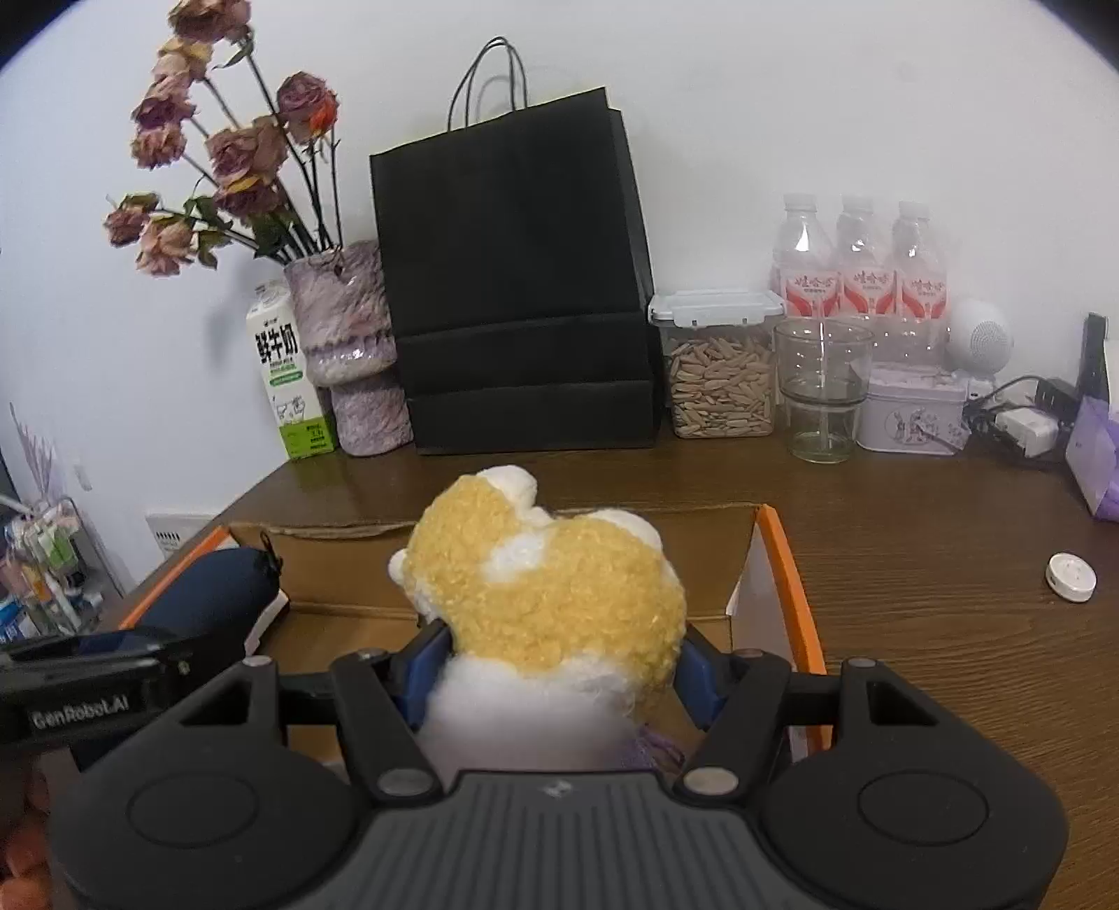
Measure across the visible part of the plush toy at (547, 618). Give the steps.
Physical size ≈ 5.4 cm
Edge pixels: (453, 635), (683, 594)
Apparent size = sqrt((683 - 453)^2 + (635 - 594)^2) = 234 px
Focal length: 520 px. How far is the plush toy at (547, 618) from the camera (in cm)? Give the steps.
Distance = focal length * physical size / apparent size = 520 * 5.4 / 234 = 12.0 cm
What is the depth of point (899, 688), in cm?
7.3
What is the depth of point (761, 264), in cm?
47.4
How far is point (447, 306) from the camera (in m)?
0.475
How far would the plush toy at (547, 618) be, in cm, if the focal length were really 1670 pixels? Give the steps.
Distance = focal length * physical size / apparent size = 1670 * 5.4 / 234 = 38.5 cm
